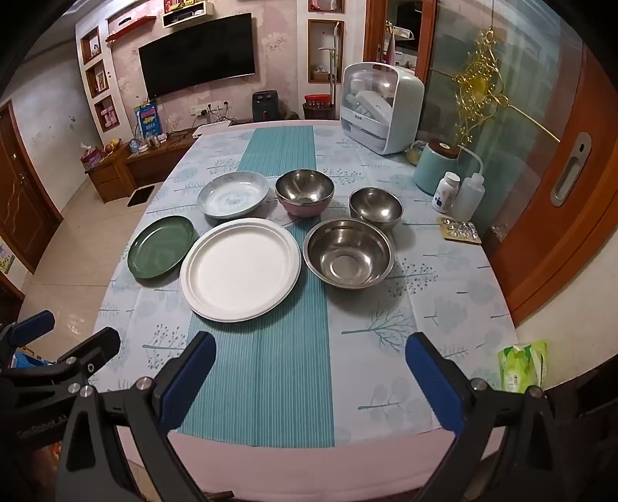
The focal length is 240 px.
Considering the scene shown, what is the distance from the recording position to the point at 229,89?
1.580m

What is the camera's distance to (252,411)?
10.68 inches

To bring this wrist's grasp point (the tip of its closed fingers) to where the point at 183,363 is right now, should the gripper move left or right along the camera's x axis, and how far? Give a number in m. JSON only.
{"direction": "left", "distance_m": 0.056}

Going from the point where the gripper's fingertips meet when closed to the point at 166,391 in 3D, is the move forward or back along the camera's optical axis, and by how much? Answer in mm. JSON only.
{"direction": "back", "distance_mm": 62}

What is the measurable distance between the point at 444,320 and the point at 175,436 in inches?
18.34

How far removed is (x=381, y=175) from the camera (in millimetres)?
598

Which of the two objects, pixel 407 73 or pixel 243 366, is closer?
pixel 243 366

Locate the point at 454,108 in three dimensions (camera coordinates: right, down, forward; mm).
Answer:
(462, -505, 525)

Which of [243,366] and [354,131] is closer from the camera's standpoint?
[243,366]

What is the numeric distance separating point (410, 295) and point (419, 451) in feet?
0.854

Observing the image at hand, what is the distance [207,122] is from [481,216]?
7.507ft

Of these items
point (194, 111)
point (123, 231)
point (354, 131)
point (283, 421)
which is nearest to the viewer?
point (283, 421)

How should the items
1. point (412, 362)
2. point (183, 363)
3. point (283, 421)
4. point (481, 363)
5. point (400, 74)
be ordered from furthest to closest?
point (400, 74) → point (481, 363) → point (283, 421) → point (412, 362) → point (183, 363)

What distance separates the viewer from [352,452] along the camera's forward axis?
0.236m

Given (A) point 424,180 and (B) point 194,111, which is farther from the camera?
(B) point 194,111

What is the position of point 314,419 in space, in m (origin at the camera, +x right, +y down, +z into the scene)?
(0.006, 0.205, 0.267)

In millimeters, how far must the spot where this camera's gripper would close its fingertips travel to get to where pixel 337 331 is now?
229

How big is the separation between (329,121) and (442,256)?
28.98 inches

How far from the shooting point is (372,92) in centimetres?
56.8

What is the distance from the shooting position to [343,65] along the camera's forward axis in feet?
4.613

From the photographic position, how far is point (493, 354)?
30.3 centimetres

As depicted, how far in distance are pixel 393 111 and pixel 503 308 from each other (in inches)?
22.11

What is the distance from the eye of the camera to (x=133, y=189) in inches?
71.95

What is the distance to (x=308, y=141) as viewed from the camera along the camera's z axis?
0.720 metres

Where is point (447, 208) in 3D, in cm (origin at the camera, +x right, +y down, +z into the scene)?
(33.4, -13.9, 49.6)

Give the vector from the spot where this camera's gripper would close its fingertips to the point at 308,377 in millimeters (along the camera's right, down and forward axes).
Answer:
(-4, 118, 175)

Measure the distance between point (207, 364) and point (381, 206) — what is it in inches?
17.52
